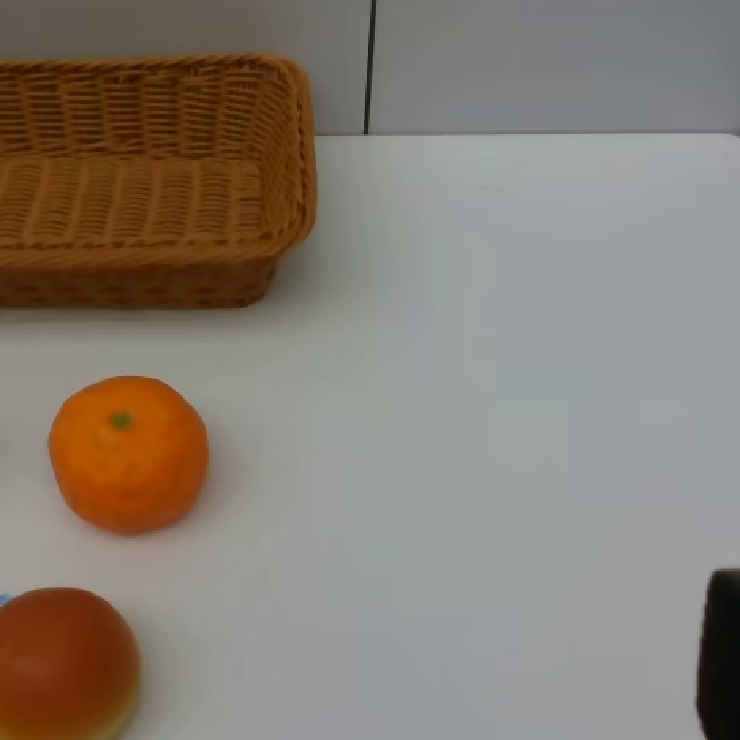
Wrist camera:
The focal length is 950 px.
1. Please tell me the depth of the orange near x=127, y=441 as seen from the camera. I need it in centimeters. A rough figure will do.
About 42 centimeters.
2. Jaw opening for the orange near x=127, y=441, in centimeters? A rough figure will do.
About 7 centimeters.
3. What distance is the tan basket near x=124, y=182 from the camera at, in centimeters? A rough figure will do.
About 61 centimeters.
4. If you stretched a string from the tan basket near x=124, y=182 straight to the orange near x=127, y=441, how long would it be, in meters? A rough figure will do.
About 0.25 meters.
